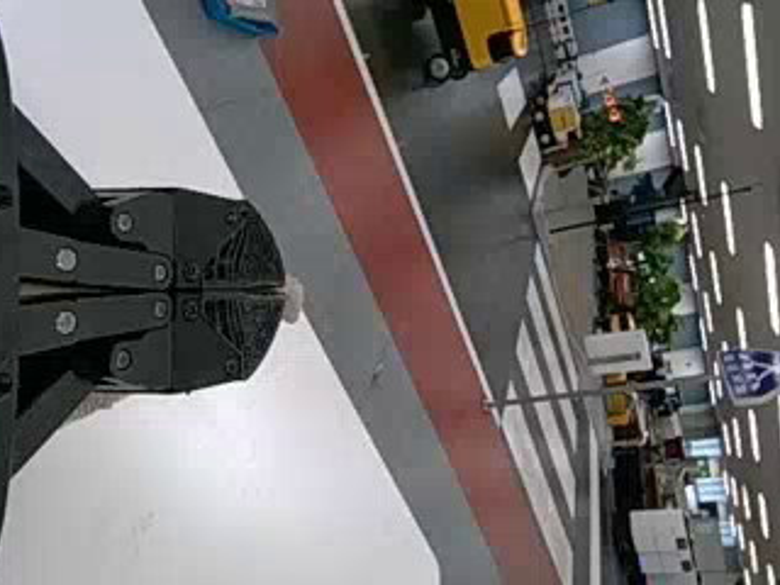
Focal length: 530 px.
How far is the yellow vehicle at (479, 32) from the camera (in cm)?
387.8
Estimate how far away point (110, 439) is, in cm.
40.4
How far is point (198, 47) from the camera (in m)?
1.713
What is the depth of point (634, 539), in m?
7.715
